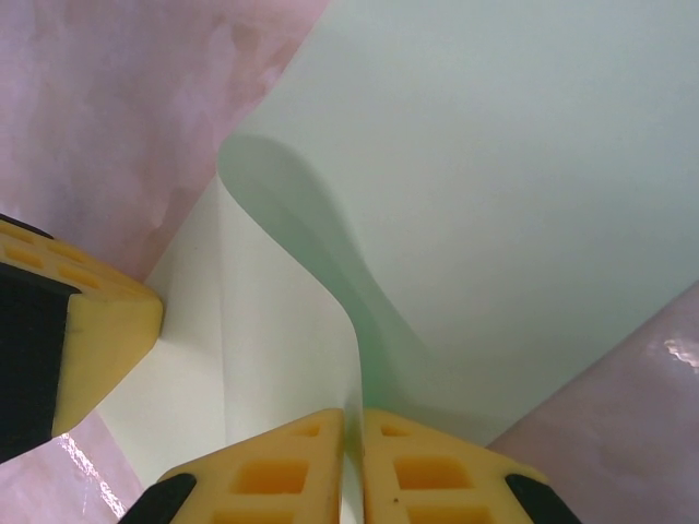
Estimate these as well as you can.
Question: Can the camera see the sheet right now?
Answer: yes

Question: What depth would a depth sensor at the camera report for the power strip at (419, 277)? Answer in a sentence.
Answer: No power strip in view, so I can't say.

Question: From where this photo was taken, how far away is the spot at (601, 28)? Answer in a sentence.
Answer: I'd estimate 3.1 inches.

